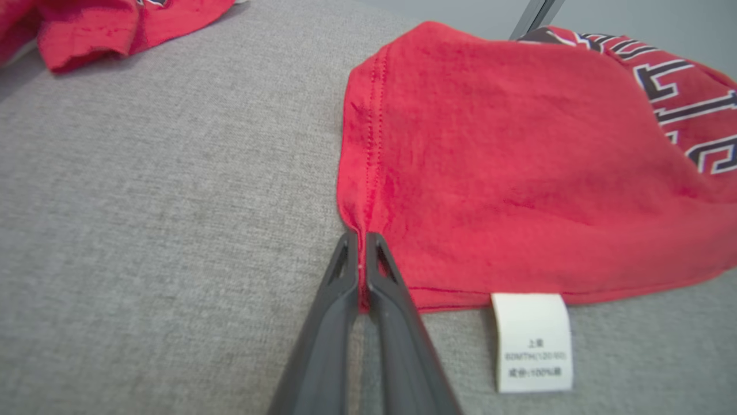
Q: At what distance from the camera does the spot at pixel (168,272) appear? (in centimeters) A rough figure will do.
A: I'd say 9 cm.
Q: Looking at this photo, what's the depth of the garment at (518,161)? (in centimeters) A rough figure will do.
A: 12 cm or so.
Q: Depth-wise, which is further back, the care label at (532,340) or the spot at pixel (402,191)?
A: The spot at pixel (402,191) is further.
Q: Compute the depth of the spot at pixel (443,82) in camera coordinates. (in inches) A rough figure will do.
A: Approximately 5 in.
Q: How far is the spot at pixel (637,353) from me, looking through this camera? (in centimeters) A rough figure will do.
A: It's roughly 11 cm from the lens.
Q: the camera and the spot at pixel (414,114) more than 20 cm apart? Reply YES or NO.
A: NO
